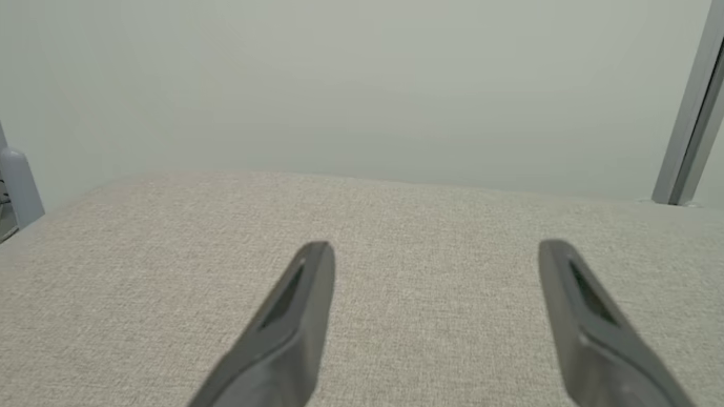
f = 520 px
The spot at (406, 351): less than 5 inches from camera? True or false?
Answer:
false
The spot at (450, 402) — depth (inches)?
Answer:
About 9.1 inches from the camera.
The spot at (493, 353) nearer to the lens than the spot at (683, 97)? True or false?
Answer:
true
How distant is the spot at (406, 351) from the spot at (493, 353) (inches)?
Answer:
It comes to 1.8 inches.
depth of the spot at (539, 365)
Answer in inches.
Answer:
Its depth is about 9.7 inches.
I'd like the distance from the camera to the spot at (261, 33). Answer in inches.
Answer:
Around 27.8 inches.
